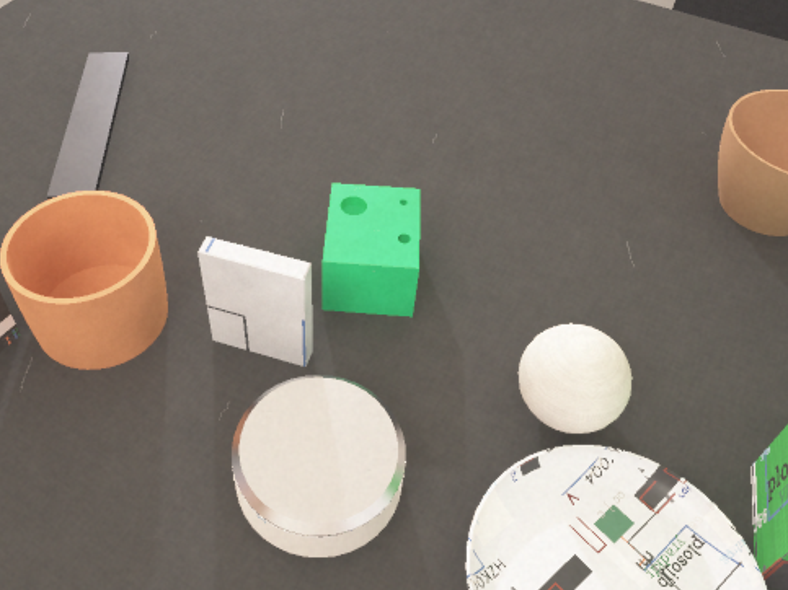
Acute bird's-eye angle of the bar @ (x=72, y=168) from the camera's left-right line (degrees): 85
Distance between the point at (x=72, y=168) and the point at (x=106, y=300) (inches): 7.1
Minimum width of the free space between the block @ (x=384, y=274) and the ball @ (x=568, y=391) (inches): 2.8
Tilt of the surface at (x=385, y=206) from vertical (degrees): 90
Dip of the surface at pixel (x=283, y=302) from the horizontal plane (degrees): 90
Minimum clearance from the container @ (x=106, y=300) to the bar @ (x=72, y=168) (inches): 2.4
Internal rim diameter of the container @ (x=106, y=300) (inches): 3.0
